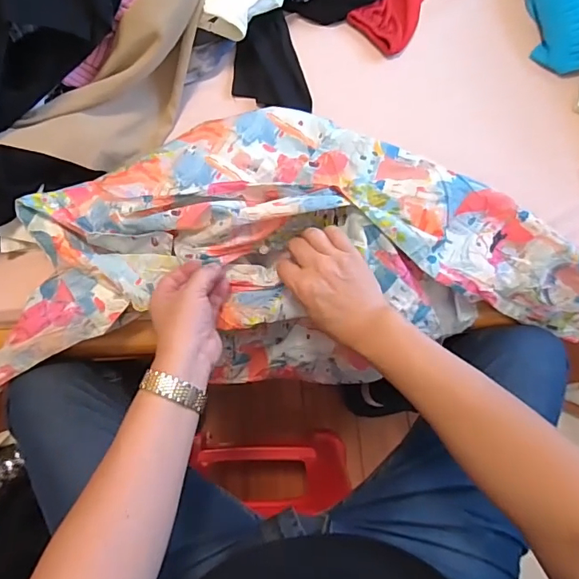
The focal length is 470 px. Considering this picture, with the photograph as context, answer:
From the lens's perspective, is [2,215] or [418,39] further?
[418,39]

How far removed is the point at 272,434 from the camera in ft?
3.66

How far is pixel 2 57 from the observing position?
47.9 centimetres

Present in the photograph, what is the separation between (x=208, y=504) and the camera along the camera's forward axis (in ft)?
1.96

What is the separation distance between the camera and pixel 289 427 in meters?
1.11

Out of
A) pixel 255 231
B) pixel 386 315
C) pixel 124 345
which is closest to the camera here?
pixel 386 315

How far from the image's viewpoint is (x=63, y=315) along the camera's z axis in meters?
0.57

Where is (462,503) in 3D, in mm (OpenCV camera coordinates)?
(192, 236, 590)

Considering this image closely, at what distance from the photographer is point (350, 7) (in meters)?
0.68

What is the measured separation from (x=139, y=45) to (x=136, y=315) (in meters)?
0.35

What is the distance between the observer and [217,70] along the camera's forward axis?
2.190 feet

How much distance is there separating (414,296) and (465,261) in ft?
0.28

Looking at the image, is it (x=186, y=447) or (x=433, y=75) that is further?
(x=433, y=75)

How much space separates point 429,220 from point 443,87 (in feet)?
0.94

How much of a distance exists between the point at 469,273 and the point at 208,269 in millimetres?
326

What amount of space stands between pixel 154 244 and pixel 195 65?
289 mm

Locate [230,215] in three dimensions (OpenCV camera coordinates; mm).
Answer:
(-69, -87, 521)

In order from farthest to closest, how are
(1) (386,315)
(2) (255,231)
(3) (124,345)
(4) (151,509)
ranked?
(3) (124,345) > (2) (255,231) > (1) (386,315) > (4) (151,509)

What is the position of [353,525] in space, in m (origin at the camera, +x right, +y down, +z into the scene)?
(0.069, 0.266, 0.592)

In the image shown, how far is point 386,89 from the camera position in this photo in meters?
0.73

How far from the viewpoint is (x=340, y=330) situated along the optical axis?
508mm

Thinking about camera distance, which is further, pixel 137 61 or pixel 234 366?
pixel 234 366

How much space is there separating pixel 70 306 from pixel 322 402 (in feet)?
2.21
